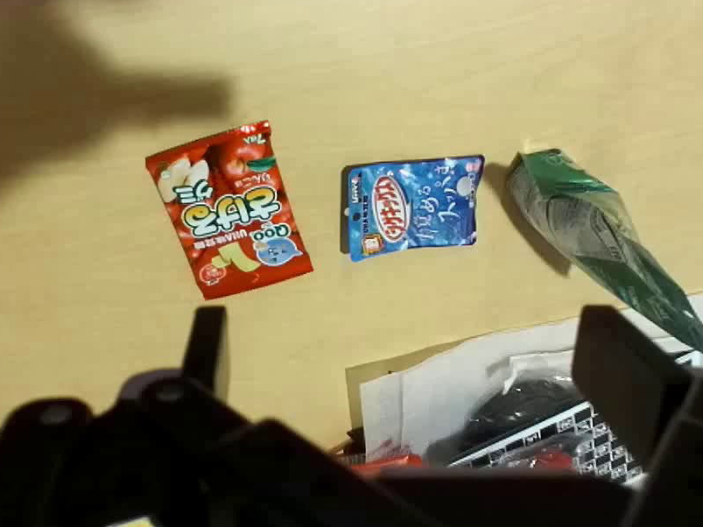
Looking at this photo, what's the depth of the blue pack seen at 413,207?
A: 55.8 centimetres
B: 78.9 centimetres
A
I'm checking: the flat red packet seen at 229,209 further than 30 centimetres from the camera?
A: No
B: Yes
B
the depth at point 650,488?
A: 8.8 centimetres
B: 15.5 centimetres
A
I need to know: is point 206,379 nearer the camera than point 21,293 is?
A: Yes
B: No
A
How far off is point 579,78 from whoever took this picture?
A: 109.6 centimetres
B: 76.4 centimetres
C: 53.2 centimetres
D: 157.3 centimetres
C
